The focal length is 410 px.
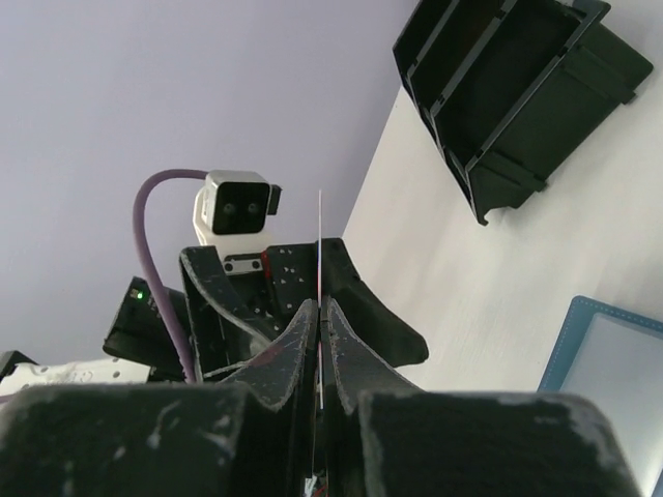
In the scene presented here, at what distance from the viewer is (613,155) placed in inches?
12.23

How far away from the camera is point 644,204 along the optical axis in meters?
0.28

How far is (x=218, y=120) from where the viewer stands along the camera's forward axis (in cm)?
71.1

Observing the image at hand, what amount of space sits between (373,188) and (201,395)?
69.1 centimetres

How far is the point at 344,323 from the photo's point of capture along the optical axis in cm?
11.6

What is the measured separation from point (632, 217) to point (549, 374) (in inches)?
4.94

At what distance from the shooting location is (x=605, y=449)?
31 millimetres

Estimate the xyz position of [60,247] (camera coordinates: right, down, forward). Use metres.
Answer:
(-0.455, -0.007, 0.674)

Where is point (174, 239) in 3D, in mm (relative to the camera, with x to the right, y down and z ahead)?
(-280, -22, 724)

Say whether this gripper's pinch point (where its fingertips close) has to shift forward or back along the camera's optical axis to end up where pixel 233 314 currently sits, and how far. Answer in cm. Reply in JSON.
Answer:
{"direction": "forward", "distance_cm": 6.4}

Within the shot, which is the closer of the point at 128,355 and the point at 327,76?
the point at 128,355

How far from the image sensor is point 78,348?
710 mm

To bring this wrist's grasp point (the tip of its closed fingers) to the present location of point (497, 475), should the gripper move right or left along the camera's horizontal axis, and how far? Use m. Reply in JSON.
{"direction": "right", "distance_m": 0.016}

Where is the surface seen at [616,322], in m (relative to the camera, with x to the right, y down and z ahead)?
(0.183, 0.045, 0.258)

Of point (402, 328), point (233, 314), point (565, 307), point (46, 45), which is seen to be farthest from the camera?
point (46, 45)

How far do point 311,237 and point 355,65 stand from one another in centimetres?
33.9

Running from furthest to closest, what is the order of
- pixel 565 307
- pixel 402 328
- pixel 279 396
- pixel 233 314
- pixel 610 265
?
pixel 565 307 > pixel 610 265 > pixel 402 328 > pixel 233 314 > pixel 279 396

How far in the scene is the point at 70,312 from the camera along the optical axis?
69.7cm

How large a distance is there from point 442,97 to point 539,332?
0.25 metres

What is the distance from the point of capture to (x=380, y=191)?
678mm

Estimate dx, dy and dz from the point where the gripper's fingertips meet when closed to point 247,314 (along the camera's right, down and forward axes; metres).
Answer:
(-0.041, 0.013, 0.066)

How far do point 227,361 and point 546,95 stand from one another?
0.29 meters

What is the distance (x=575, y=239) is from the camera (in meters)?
0.32

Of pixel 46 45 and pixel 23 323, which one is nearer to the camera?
pixel 46 45

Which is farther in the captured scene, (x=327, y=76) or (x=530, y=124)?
(x=327, y=76)

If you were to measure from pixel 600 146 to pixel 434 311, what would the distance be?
220mm

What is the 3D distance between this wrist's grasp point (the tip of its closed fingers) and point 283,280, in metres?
0.13
